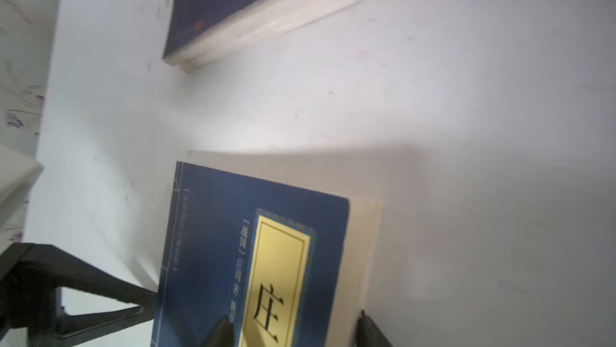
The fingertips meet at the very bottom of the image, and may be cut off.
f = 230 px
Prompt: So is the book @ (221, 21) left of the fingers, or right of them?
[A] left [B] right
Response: A

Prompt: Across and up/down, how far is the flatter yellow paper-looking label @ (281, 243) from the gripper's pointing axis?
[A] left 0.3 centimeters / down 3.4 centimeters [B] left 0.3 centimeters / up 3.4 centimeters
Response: B

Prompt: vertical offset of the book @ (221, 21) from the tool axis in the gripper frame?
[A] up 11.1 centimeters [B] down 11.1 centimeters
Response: A

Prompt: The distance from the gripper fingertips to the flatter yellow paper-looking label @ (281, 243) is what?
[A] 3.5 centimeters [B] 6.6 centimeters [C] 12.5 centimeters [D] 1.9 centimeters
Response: A

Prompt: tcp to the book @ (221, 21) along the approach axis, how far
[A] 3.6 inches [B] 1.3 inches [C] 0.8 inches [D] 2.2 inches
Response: A

